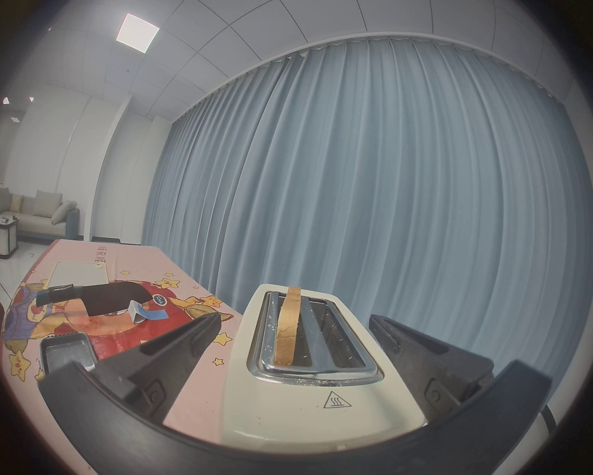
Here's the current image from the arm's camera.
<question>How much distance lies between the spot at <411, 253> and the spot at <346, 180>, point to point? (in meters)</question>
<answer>Approx. 0.474 meters</answer>
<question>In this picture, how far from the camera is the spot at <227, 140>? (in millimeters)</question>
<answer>Approx. 1313 millimeters</answer>
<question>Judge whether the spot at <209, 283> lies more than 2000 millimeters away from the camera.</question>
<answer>No</answer>
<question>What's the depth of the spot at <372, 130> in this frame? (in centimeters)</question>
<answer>Approx. 73.2 centimeters</answer>
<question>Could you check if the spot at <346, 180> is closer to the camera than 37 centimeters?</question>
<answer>No</answer>
